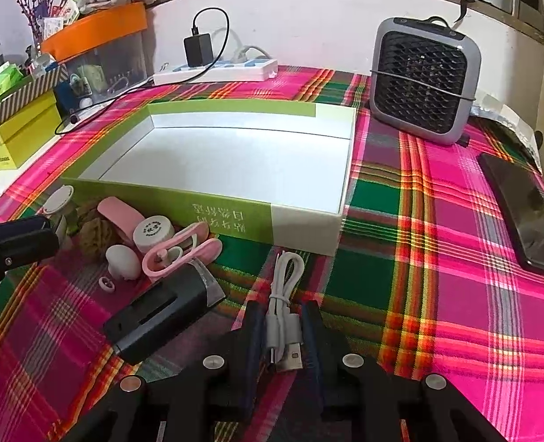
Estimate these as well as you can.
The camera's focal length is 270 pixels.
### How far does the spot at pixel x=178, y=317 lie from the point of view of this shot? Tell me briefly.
I'd estimate 12.2 centimetres.

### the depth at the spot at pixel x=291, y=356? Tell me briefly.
I'd say 10.1 centimetres.

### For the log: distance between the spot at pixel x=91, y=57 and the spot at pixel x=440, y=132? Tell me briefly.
Roughly 64.7 centimetres in a straight line.

